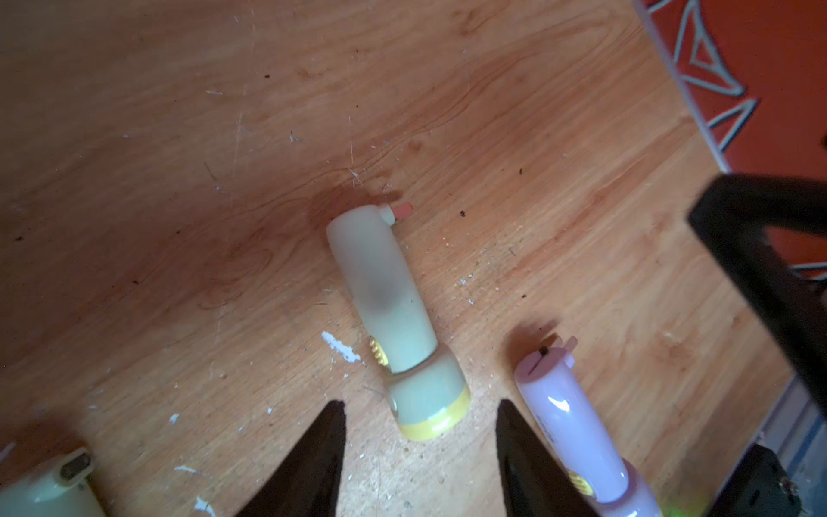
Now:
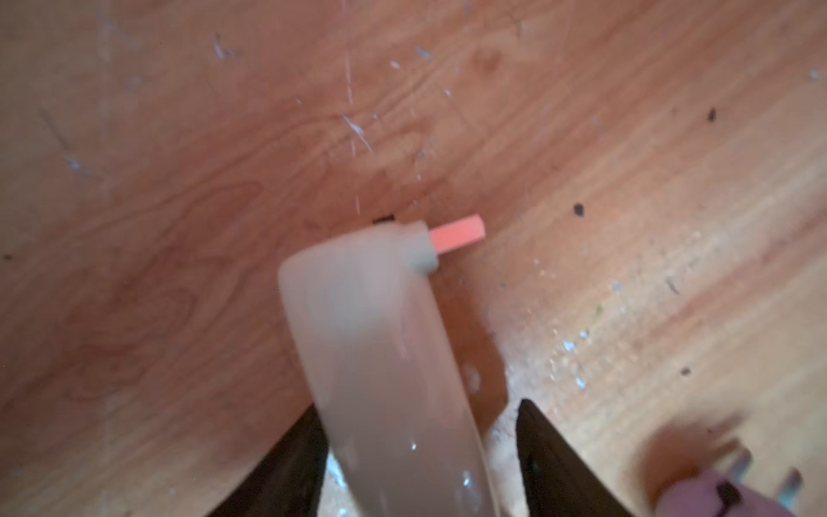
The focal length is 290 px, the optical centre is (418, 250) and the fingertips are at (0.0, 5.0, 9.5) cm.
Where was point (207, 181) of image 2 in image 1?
[282, 197]
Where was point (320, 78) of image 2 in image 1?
[338, 151]
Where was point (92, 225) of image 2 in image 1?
[223, 217]
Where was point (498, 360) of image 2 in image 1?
[428, 289]
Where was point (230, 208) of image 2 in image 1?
[293, 210]
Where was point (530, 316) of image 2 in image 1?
[442, 266]
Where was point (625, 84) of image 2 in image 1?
[479, 157]
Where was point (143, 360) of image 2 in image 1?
[242, 287]
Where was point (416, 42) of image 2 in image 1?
[382, 137]
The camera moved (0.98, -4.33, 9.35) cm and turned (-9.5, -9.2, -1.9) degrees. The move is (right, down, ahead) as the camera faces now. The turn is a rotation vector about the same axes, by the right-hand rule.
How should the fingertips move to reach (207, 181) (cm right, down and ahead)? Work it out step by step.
In image 1: (282, 197)
Lens distortion: small
Without the rotation = (282, 197) rotated by (9.5, 9.2, 1.9) degrees = (333, 146)
Shift in x = 333 - 207 = 126 px
Pixels from centre = 333 - 418 = -85 px
Depth = (focal length * move right - pixels from centre * move ahead) / shift = (290 * 0.98 - (-85) * 9.35) / 126 = (284.2 - (-794.75)) / 126 = 1078.95 / 126 = 8.6 cm
Right of the camera: about -6.3 cm
Down from the camera: about -1.9 cm
From the fingertips = (right, down, depth) - fingertips = (-6.3, -1.9, 8.6) - (0.0, 5.0, 9.5) = (-6.3, -6.9, -0.9) cm
Between the fingers? no
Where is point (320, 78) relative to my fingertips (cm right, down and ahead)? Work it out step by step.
In image 1: (338, 151)
Lens distortion: small
Without the rotation = (338, 151) rotated by (9.5, 9.2, 1.9) degrees = (387, 96)
Shift in x = 387 - 320 = 67 px
Pixels from centre = 387 - 418 = -31 px
Depth = (focal length * move right - pixels from centre * move ahead) / shift = (290 * 0.98 - (-31) * 9.35) / 67 = (284.2 - (-289.85)) / 67 = 574.05 / 67 = 8.6 cm
Right of the camera: about -2.9 cm
Down from the camera: about -4.8 cm
From the fingertips = (right, down, depth) - fingertips = (-2.9, -4.8, 8.6) - (0.0, 5.0, 9.5) = (-2.9, -9.8, -0.9) cm
Between the fingers? no
